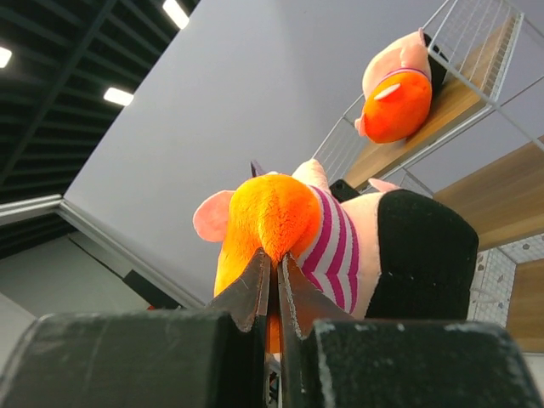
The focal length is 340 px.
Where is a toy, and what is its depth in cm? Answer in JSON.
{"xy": [388, 252], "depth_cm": 16.2}
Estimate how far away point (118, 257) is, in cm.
88.0
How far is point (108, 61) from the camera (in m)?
2.785
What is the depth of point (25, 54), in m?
2.162
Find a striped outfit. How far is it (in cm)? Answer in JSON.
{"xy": [329, 263], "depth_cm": 14.7}
